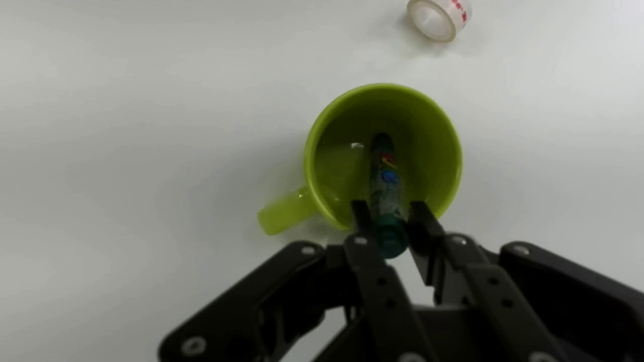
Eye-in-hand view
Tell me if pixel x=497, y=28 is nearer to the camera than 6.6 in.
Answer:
Nope.
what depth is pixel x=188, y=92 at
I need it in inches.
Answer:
11.0 in.
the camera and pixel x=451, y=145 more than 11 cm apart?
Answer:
Yep.
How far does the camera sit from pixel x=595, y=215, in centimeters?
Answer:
29.9 cm.
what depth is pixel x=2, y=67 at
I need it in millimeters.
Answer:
270 mm.
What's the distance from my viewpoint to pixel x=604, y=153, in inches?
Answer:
11.8 in.
